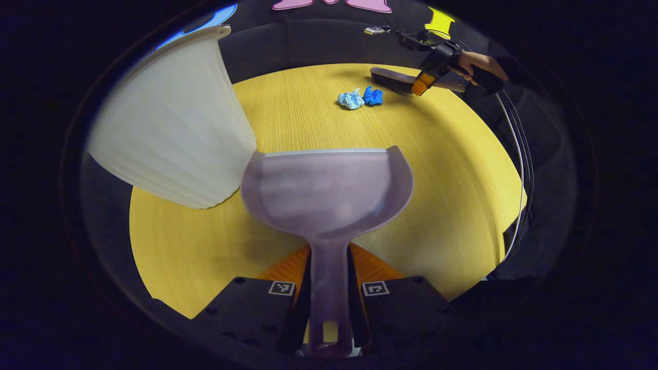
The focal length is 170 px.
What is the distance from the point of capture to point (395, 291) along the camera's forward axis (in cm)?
6.4

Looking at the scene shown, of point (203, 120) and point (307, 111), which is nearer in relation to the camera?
point (203, 120)

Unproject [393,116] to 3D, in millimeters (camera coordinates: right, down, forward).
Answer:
(137, -170, 296)

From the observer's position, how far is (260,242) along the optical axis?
198 mm

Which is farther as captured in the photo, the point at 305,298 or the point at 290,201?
the point at 290,201

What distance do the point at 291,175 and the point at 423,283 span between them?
187 millimetres

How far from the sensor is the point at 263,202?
0.603ft

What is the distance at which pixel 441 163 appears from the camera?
0.246 m

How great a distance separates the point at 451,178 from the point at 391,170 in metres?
0.141

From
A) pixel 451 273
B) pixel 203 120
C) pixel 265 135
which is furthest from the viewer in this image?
pixel 265 135

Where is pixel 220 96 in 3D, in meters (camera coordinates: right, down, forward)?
(-0.110, -0.105, 0.115)

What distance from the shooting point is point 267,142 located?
0.267 metres

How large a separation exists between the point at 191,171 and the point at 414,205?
290mm

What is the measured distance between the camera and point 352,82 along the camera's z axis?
356 mm

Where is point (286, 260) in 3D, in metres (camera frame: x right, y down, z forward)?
(-0.031, 0.062, 0.110)

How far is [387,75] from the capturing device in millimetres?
305

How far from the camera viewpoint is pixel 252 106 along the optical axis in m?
0.318

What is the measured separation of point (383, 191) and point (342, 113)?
8.16 inches

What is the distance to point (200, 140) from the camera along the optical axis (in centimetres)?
11.9

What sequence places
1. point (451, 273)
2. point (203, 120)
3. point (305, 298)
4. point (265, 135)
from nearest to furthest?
point (305, 298)
point (203, 120)
point (451, 273)
point (265, 135)

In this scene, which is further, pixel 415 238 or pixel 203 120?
pixel 415 238

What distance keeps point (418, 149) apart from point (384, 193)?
0.147m

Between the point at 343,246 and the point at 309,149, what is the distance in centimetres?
18.9
